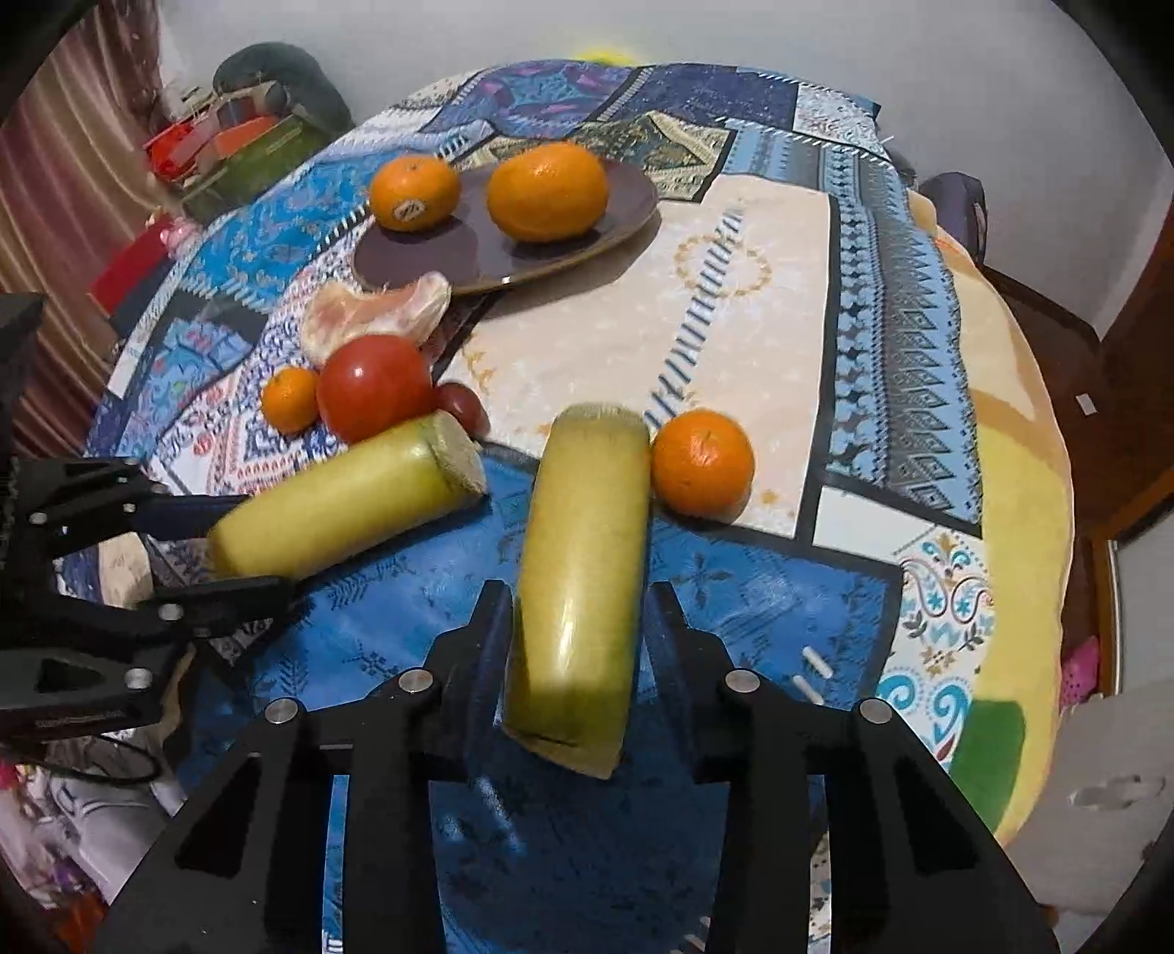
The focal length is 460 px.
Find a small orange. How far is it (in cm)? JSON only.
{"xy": [703, 459], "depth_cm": 14.0}
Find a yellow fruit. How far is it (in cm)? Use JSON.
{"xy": [548, 194], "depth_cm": 19.0}
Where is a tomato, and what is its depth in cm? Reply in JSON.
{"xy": [454, 398], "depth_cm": 17.0}
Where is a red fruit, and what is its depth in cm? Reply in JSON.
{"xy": [376, 382], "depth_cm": 15.1}
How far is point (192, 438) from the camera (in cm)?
19.6
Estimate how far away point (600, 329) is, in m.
0.199
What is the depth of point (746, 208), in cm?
23.9
